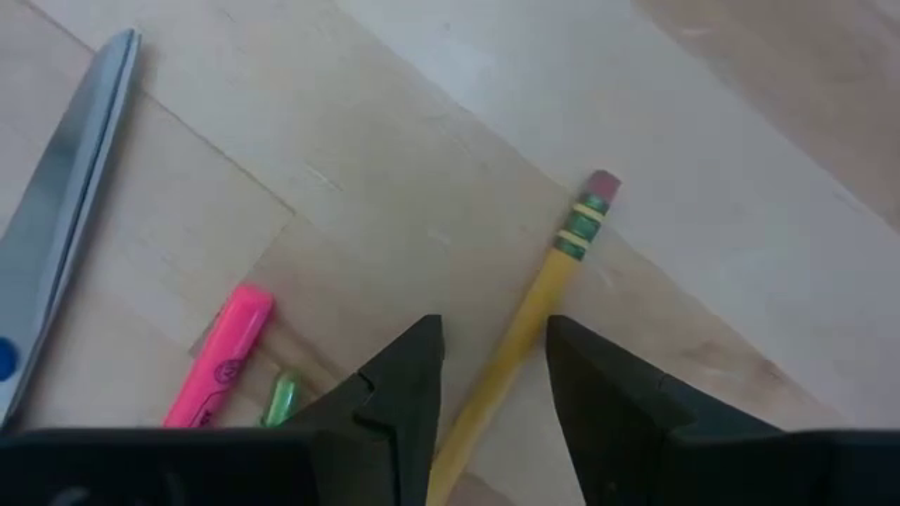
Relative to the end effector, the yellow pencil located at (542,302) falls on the right.
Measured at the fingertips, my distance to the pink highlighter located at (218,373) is 6.4 centimeters.
